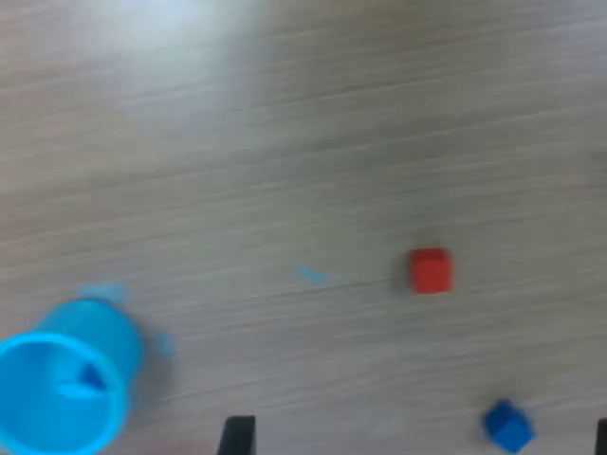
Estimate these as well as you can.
Does the width of the red cube near (431, 263) exceed 0.012 metres?
A) Yes B) No
A
If the robot picked up the blue cube near (506, 424) and carried it over to the red cube near (431, 263), would it move up or down in the image?
A) down B) up
B
To bring the blue cube near (506, 424) to the blue bin near (68, 372), is the motion to the right or to the left in the image?
A) left B) right
A
For reaching the blue bin near (68, 372), does the red cube near (431, 263) go up or down in the picture?
A) up B) down
B
Which way across the photo must the blue bin near (68, 372) be dragged so that it reaches the red cube near (431, 263)? Pick right or left.
A) right B) left
A
